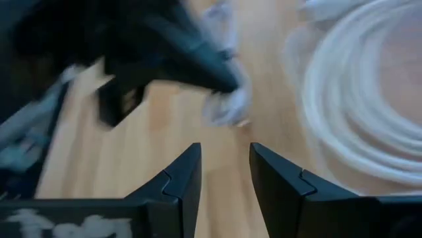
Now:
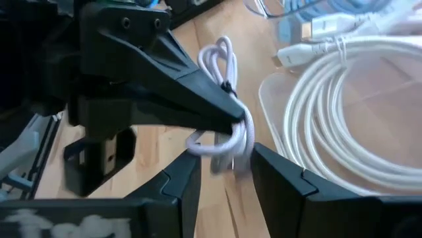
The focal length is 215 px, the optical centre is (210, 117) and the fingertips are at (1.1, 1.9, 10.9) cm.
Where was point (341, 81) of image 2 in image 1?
[381, 36]
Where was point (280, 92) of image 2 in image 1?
[304, 53]
